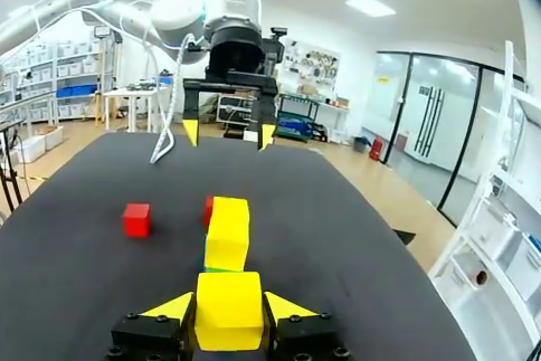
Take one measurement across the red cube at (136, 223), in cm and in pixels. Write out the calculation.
Physical size ≈ 4.1 cm
Edges: (136, 203), (136, 236)
Apparent size = 236 - 203 = 33 px
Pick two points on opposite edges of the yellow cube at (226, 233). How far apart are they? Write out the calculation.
Physical size ≈ 3.0 cm
Edges: (208, 232), (249, 236)
Apparent size = √((249 - 208)² + (236 - 232)²) = 41 px
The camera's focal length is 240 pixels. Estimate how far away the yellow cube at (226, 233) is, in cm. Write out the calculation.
Distance = focal length · physical size / apparent size = 240 · 3.0 / 41 = 17.6 cm
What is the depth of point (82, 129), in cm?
308.4
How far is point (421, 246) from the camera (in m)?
1.766
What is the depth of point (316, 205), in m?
0.417
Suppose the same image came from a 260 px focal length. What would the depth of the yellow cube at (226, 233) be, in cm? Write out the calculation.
Distance = focal length · physical size / apparent size = 260 · 3.0 / 41 = 19.0 cm
